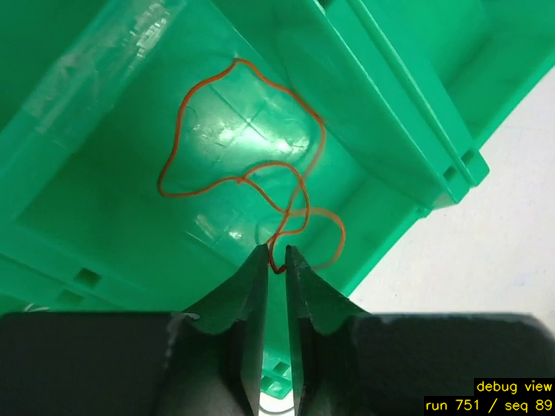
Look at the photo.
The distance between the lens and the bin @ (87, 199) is 13.4 centimetres.
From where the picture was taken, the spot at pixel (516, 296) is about 32.5 centimetres away.
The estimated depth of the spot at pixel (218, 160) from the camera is 18.3 centimetres.
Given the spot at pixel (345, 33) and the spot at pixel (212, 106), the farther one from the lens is the spot at pixel (212, 106).
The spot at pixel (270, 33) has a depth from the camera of 13.4 centimetres.
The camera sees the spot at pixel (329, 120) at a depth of 18.0 centimetres.
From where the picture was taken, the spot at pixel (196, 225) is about 19.1 centimetres away.
